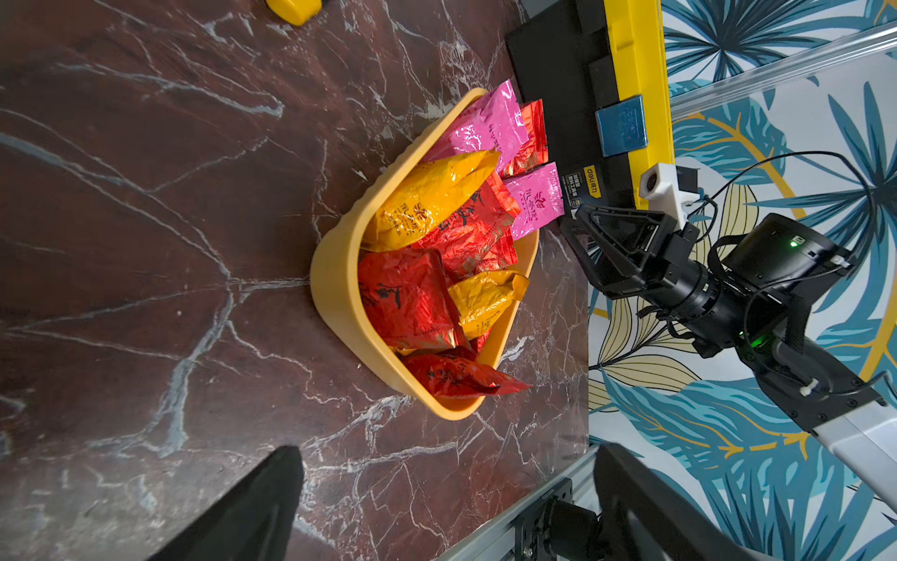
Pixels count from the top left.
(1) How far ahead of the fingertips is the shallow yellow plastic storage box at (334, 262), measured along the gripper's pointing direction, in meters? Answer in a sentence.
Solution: In the gripper's forward direction, the gap from the tips to the shallow yellow plastic storage box at (334, 262) measures 0.094 meters.
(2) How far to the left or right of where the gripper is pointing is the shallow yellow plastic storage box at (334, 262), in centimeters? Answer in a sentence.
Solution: In the left-right direction, the shallow yellow plastic storage box at (334, 262) is displaced from the claw by 6.1 centimeters to the left.
